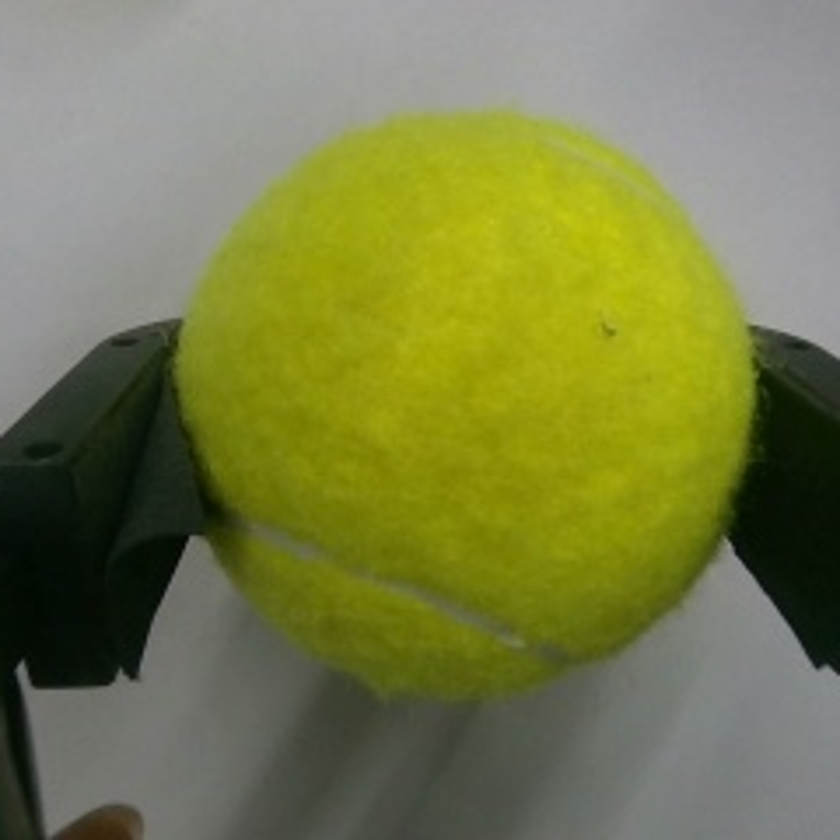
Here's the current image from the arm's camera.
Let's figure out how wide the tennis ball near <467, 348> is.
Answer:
about 6.0 cm
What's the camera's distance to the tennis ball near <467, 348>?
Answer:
about 6.9 cm
